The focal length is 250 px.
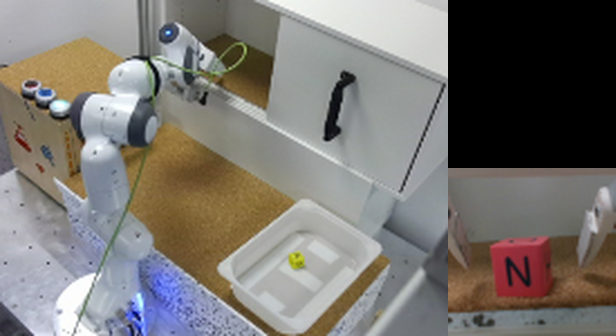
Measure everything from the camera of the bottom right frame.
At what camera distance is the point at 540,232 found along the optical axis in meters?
0.432

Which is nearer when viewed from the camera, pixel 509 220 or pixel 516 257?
pixel 516 257

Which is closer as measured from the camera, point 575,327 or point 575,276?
point 575,327

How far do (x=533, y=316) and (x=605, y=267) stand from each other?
89mm

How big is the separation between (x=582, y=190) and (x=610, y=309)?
0.305 metres

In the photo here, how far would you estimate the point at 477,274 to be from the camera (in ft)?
0.707

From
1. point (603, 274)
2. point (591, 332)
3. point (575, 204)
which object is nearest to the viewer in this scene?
point (591, 332)

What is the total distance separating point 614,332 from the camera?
126 mm

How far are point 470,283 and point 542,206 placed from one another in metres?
0.258

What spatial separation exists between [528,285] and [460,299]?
0.148 ft

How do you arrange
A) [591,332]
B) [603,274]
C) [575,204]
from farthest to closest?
[575,204]
[603,274]
[591,332]

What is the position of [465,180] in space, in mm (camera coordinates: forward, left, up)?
(417, 111, 119)

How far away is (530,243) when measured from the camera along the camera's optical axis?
0.147 m

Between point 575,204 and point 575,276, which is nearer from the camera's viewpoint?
point 575,276

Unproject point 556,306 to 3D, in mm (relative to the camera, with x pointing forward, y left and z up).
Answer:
(143, -14, -32)

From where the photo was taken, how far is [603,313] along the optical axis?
137 mm

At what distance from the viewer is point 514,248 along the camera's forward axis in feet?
0.489

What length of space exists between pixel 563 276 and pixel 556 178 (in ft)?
0.874

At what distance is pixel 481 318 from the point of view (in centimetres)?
14.5

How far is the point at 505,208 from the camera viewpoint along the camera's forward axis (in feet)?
1.391

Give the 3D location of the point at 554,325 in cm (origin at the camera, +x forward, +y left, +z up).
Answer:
(13.8, -1.3, -4.2)

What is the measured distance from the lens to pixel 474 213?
1.389ft

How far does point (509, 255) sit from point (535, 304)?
34 millimetres
